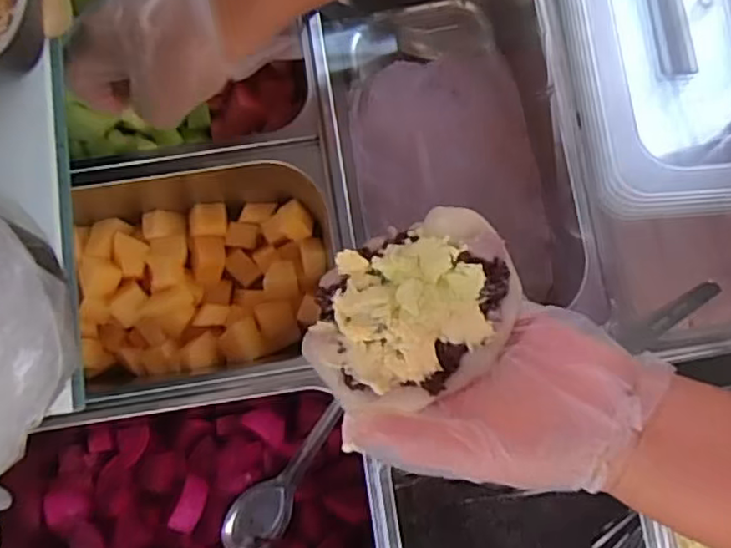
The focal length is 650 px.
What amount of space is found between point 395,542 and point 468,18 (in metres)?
0.428

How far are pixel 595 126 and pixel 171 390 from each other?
0.339 m

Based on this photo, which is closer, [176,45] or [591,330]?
[591,330]

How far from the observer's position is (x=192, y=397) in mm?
444

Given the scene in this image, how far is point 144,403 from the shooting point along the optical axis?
1.449 ft

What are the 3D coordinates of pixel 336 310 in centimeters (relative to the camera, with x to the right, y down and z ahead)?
(-1.6, 2.0, 35.2)

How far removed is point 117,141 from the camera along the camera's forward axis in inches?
20.18

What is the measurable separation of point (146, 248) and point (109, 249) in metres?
0.028

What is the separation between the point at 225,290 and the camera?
1.765 feet

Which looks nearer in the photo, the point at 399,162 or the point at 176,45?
the point at 176,45

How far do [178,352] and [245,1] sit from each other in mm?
273

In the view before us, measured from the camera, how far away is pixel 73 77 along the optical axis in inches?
15.49

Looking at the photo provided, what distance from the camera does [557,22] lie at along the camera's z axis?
462mm

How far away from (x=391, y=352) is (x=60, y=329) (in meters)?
0.166

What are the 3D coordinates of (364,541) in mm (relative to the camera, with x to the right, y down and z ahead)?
(-1, 201, 487)

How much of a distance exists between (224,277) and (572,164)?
0.946ft

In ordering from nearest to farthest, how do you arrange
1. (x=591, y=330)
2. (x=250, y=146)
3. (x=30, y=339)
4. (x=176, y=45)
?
1. (x=30, y=339)
2. (x=591, y=330)
3. (x=176, y=45)
4. (x=250, y=146)

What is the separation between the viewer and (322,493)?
1.625 ft

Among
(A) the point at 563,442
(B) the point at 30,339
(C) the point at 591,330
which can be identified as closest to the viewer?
(B) the point at 30,339

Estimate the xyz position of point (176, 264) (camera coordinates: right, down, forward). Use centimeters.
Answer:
(-14.5, -0.7, 50.3)

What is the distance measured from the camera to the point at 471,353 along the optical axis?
339 mm

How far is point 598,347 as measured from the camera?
316mm
